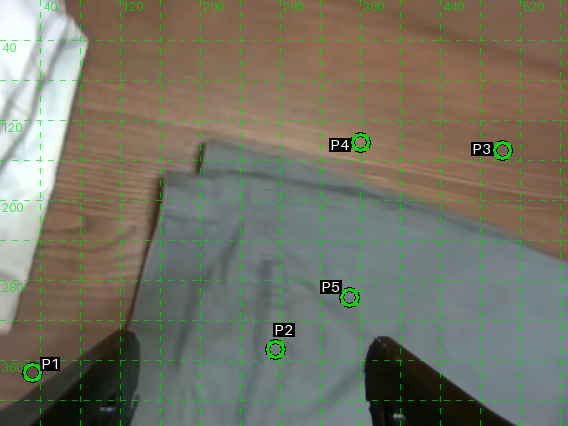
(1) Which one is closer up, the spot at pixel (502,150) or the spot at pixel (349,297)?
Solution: spot at pixel (349,297)
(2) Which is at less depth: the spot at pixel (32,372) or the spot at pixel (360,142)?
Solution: spot at pixel (32,372)
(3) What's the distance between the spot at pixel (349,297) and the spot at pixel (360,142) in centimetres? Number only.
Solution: 14.4
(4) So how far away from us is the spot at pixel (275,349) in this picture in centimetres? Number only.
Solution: 32.0
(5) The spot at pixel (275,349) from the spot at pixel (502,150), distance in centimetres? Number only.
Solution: 31.6
